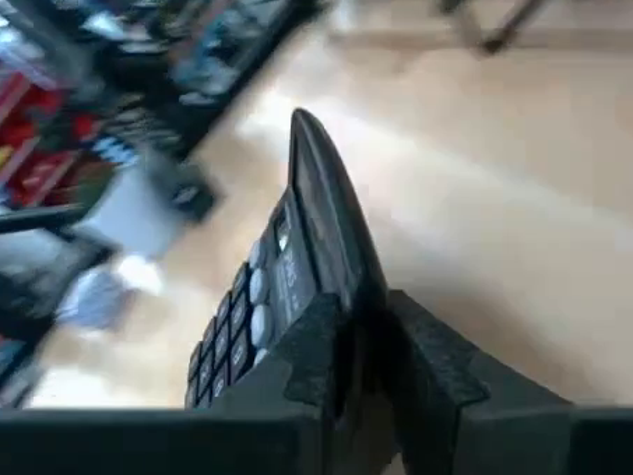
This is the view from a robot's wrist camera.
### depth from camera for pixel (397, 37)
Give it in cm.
34.7

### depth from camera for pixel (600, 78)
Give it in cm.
18.1

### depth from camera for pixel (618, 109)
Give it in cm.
16.7

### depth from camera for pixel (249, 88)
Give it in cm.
59.2

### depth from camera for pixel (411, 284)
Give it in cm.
19.4

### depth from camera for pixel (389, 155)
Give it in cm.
26.3

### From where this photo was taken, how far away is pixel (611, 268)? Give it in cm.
13.6

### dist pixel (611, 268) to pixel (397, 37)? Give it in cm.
26.9

